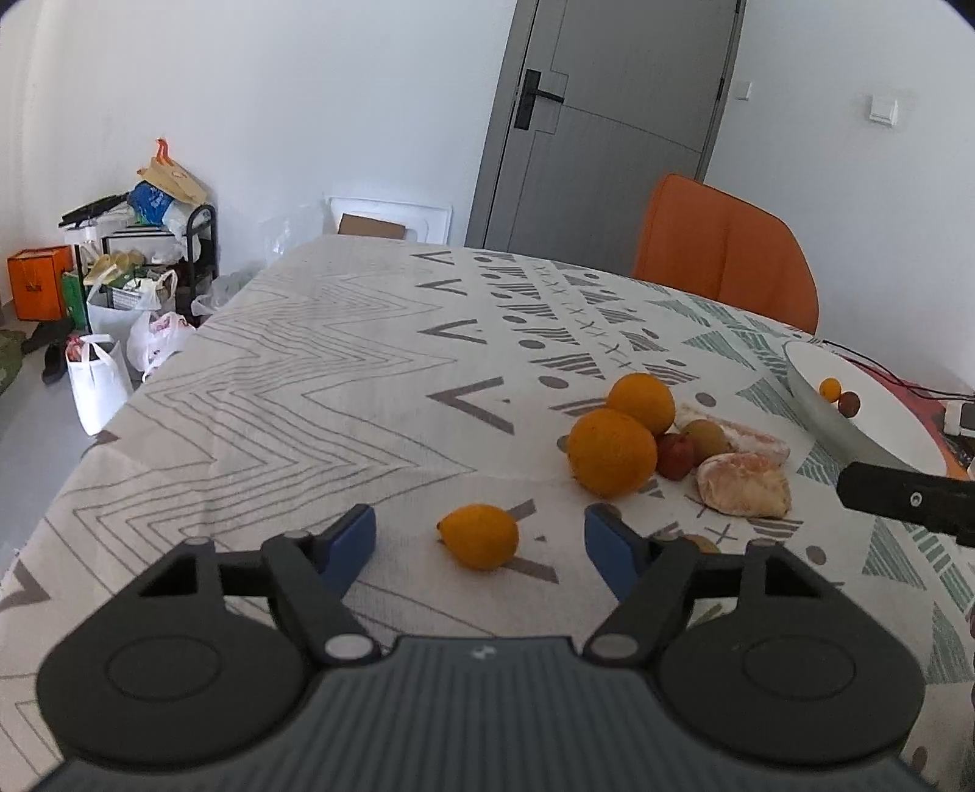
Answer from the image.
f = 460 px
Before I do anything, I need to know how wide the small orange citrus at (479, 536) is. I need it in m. approx. 0.026 meters
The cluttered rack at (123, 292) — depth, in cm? approx. 111.1 centimeters
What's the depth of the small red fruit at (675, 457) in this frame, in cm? approx. 21.6 centimeters
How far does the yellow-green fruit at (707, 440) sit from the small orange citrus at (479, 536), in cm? approx. 14.6 centimeters
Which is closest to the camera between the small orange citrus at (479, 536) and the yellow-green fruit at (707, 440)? the small orange citrus
